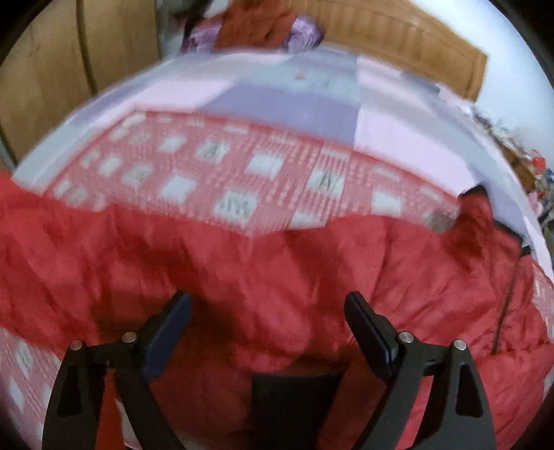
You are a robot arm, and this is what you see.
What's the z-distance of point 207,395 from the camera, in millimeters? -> ~104 millimeters
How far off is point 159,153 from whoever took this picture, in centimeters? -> ~26.6 centimeters
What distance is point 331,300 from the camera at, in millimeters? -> ~136 millimeters
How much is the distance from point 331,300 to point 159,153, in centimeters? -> ~29.5 centimeters
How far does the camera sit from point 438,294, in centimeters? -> ~12.6 centimeters
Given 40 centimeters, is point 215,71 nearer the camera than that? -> no
